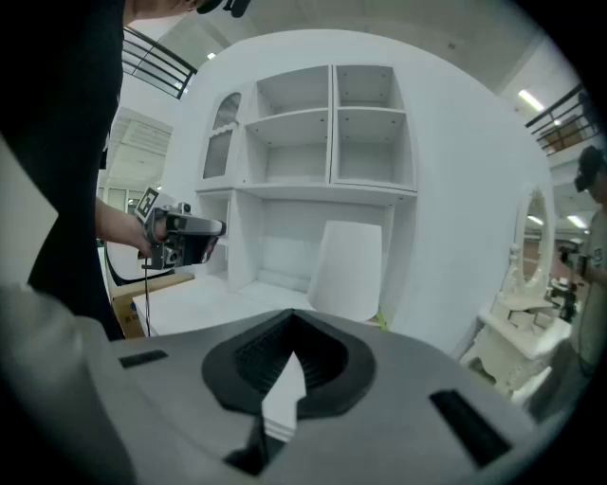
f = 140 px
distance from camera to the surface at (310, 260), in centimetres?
approx. 77.0 cm
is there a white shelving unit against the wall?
yes, there is
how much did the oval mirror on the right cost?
i can't tell its price from a photo.
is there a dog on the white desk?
no, there's no dog to be seen there.
